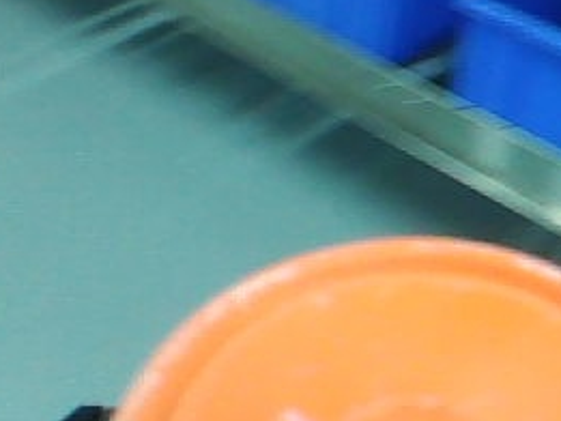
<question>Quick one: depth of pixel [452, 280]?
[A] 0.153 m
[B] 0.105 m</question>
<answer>B</answer>
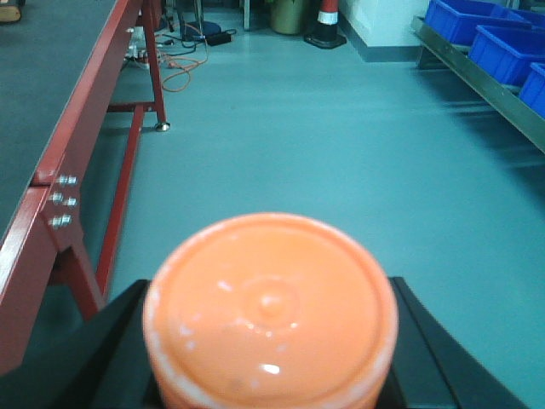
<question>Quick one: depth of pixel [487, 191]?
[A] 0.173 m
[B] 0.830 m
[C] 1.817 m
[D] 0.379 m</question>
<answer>C</answer>
